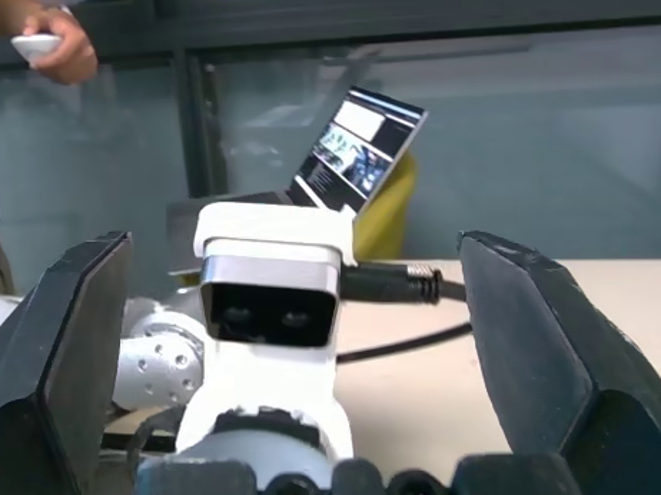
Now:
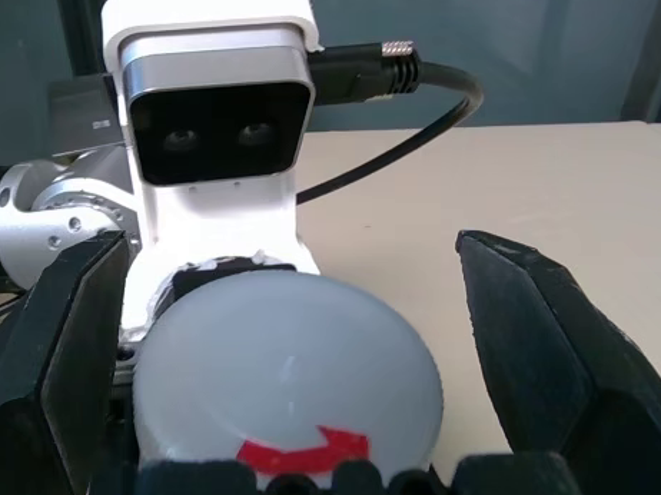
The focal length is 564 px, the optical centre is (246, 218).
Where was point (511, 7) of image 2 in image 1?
[625, 128]
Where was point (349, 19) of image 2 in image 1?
[452, 142]
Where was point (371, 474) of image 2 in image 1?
on the gripper
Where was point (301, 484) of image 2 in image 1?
on the gripper
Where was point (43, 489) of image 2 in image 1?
on the gripper
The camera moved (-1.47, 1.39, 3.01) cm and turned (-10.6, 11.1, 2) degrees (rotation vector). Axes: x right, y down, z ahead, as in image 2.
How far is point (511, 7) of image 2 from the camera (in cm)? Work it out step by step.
Match in image 1: (625, 128)
Lens distortion: too large to triangulate
Depth by eye ≈ 93.3 cm
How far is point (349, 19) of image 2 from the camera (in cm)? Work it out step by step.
Match in image 1: (452, 142)
Lens distortion: small
Corrected for the turn = (452, 142) rotated by (10.6, -11.1, -2) degrees = (336, 33)
Shift in y = 33 - 19 = 14 px
Pixels from centre = 33 - 218 = -185 px
Depth = (focal length × move down - pixels from centre × move ahead) / shift = (564 × 1.39 - (-185) × 3.01) / 14 = (783.96 - (-556.85)) / 14 = 1340.81 / 14 = 95.8 cm
